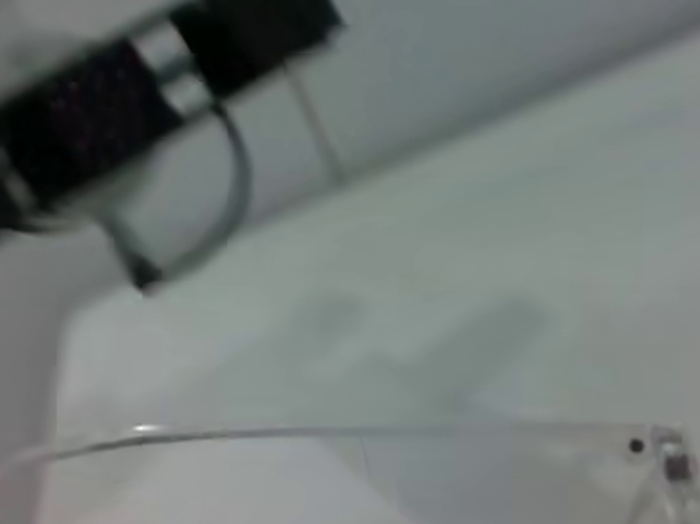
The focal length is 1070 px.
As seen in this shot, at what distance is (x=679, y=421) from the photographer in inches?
18.62

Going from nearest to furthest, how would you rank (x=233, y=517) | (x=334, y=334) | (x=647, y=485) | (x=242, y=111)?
(x=647, y=485) → (x=233, y=517) → (x=334, y=334) → (x=242, y=111)

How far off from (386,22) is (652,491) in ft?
1.28

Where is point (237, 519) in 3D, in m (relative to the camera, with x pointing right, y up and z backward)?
(-0.055, -0.126, -0.531)

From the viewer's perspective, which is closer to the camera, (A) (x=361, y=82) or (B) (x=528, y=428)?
(B) (x=528, y=428)

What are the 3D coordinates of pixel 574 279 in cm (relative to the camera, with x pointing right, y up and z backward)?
(12.1, -1.0, -58.1)

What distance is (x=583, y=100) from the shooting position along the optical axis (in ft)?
2.42

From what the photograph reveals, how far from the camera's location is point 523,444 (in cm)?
49.9

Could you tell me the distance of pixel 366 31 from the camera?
0.73m

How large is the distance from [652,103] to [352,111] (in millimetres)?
202

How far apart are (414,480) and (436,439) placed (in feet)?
0.09

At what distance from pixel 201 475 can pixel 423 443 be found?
0.12 m

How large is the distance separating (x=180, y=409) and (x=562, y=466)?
0.783 ft

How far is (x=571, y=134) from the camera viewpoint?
2.324 feet

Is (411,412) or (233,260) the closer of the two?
(411,412)

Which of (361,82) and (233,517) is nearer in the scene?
(233,517)

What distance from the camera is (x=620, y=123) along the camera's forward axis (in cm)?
69.4

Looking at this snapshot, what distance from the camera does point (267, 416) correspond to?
0.59m

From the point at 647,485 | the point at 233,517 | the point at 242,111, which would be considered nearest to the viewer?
the point at 647,485

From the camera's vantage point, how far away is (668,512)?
437 mm

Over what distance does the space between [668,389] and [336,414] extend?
171mm

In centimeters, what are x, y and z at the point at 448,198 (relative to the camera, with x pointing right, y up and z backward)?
(6.5, 4.2, -70.4)

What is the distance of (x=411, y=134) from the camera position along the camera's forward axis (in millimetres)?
768
